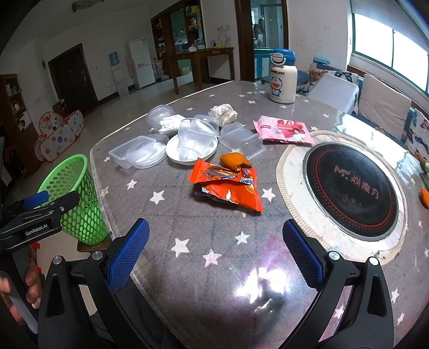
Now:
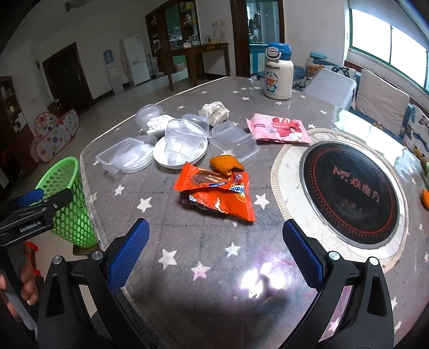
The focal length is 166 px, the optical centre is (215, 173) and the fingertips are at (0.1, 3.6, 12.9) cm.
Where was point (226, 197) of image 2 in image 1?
[236, 189]
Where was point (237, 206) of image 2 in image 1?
[247, 197]
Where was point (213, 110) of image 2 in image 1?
[223, 112]
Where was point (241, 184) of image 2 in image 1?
[250, 177]
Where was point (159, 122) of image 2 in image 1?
[171, 121]
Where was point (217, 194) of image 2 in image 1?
[228, 186]
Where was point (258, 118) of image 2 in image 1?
[264, 120]
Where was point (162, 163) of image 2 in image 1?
[174, 159]
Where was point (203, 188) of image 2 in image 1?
[215, 180]
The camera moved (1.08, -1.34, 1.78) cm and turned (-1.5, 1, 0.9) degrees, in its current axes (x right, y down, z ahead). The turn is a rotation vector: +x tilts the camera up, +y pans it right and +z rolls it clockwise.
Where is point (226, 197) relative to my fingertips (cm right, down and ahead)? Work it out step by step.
In image 1: (236, 189)
Lens distortion: small
Without the rotation = (236, 189) rotated by (1.5, -1, -0.9) degrees = (233, 184)
Parallax in y = 184 − 197 = -13 px
Pixels from centre = 184 − 173 = 11 px
Depth = (focal length × move down − pixels from centre × move ahead) / parallax = (166 × (-1.34) − 11 × 1.78) / (-13) = (-222.44 − 19.58) / (-13) = -242.02 / (-13) = 18.6 cm
Right of the camera = (x − centre x) × depth / focal length = (226 − 215) × 18.6 / 166 = 1.2 cm
Down from the camera = (y − centre y) × depth / focal length = (197 − 173) × 18.6 / 166 = 2.7 cm
Offset = (right, down, depth) − fingertips = (1.2, 2.7, 18.6) − (0.1, 3.6, 12.9) = (1.1, -0.9, 5.7) cm
Is that point where the fingertips would close? no
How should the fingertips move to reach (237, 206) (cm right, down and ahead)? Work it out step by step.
In image 1: (247, 197)
Lens distortion: small
Without the rotation = (247, 197) rotated by (1.5, -1, -0.9) degrees = (244, 192)
Parallax in y = 192 − 206 = -14 px
Pixels from centre = 192 − 173 = 19 px
Depth = (focal length × move down − pixels from centre × move ahead) / parallax = (166 × (-1.34) − 19 × 1.78) / (-14) = (-222.44 − 33.82) / (-14) = -256.26 / (-14) = 18.3 cm
Right of the camera = (x − centre x) × depth / focal length = (237 − 215) × 18.3 / 166 = 2.4 cm
Down from the camera = (y − centre y) × depth / focal length = (206 − 173) × 18.3 / 166 = 3.6 cm
Offset = (right, down, depth) − fingertips = (2.4, 3.6, 18.3) − (0.1, 3.6, 12.9) = (2.3, 0.0, 5.4) cm
Is that point where the fingertips would close? no
